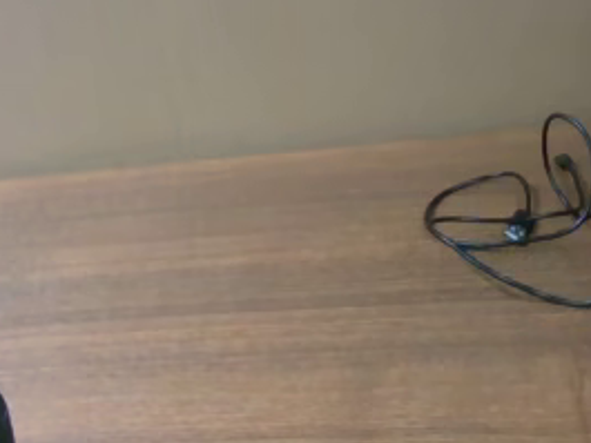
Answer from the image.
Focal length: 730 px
depth from camera for the surface at <248, 225>
[cm] Return JSON.
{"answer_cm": 54.0}

Report the point-to-point distance between the surface at <487, 439> and the surface at <119, 335>. [cm] Return JSON.
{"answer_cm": 23.1}

I want to know how far the surface at <464, 67> is from the camera. [cm] Return JSON.
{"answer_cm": 60.0}

Is the surface at <119, 335> farther from the camera than the surface at <487, 439>, or is it the other way around? Return JSON.
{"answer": "surface at <119, 335>"}

